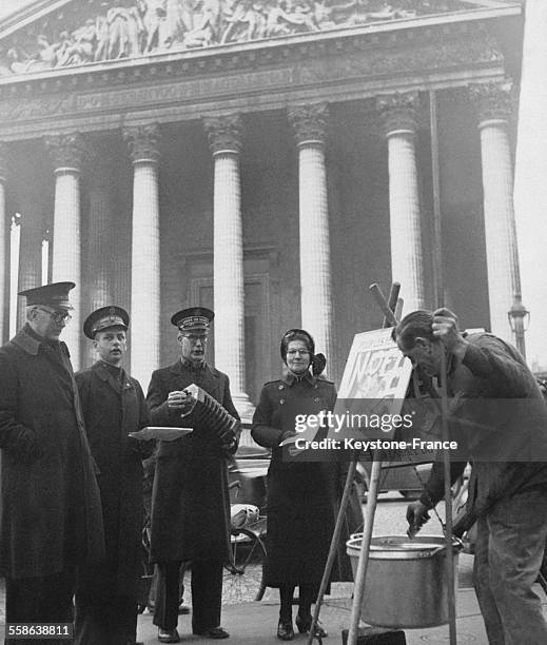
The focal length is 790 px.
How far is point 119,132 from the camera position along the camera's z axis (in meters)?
23.7

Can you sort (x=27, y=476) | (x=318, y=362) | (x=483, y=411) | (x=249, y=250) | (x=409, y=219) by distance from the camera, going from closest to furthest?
(x=483, y=411)
(x=27, y=476)
(x=318, y=362)
(x=409, y=219)
(x=249, y=250)

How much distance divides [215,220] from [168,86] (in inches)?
175

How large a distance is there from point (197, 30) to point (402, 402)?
2133 centimetres

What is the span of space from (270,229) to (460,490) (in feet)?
59.4

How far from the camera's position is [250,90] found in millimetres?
22516

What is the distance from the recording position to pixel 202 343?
5898 millimetres

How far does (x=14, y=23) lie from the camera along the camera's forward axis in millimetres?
24500

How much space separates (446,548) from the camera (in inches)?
147

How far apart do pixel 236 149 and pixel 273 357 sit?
6575 millimetres

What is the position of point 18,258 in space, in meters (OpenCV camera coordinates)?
(-8.60, -2.15, 26.62)

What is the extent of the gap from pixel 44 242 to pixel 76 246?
4525 millimetres

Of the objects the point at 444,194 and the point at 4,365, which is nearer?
the point at 4,365

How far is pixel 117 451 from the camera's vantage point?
16.8 feet

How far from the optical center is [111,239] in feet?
84.1

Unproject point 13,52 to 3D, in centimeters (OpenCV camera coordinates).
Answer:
(-804, -835, 2439)

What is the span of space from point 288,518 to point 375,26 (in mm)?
18730

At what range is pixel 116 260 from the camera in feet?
85.4

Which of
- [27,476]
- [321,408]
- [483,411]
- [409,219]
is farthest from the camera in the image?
[409,219]

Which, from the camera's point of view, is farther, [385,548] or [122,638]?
[122,638]

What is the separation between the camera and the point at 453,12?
69.9 ft

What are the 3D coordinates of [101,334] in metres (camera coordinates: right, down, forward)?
(-1.17, 0.08, 5.36)

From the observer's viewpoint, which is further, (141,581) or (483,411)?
(141,581)
